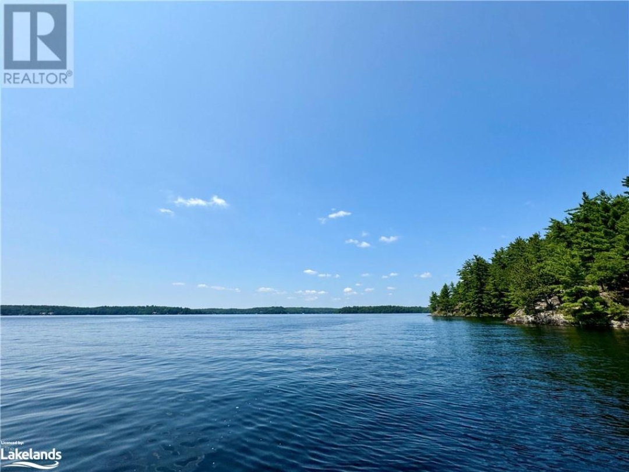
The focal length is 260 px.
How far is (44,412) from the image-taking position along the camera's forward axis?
43.1 ft

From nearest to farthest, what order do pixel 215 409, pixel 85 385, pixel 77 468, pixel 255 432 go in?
1. pixel 77 468
2. pixel 255 432
3. pixel 215 409
4. pixel 85 385

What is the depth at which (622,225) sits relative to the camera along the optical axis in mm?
47594

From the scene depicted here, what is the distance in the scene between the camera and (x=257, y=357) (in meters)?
28.6

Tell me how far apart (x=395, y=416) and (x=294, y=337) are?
39571 millimetres

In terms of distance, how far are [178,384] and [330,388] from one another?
1050cm

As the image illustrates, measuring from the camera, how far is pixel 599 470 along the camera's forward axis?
8.34 metres

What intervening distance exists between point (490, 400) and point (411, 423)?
21.6ft

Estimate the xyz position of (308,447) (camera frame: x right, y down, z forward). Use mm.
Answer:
(-227, 7861, 9633)

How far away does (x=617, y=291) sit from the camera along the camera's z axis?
171ft

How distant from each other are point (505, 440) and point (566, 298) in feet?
194

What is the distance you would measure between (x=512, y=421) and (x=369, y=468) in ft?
27.9

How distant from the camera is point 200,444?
9.74 metres

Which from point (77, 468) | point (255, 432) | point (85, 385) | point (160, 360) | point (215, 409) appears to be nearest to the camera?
point (77, 468)

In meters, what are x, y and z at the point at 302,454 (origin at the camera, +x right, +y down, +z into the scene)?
(-0.42, 7.74, 9.20)

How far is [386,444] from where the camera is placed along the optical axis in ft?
32.3

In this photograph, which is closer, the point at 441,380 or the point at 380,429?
the point at 380,429

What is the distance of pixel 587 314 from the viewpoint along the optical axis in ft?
162

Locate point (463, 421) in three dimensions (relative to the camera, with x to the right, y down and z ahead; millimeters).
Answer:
(6919, 8625, 12062)

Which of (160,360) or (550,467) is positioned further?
(160,360)

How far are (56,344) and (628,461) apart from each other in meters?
62.1

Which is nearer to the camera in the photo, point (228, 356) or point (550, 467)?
point (550, 467)

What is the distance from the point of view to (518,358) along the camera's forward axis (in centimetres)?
2644
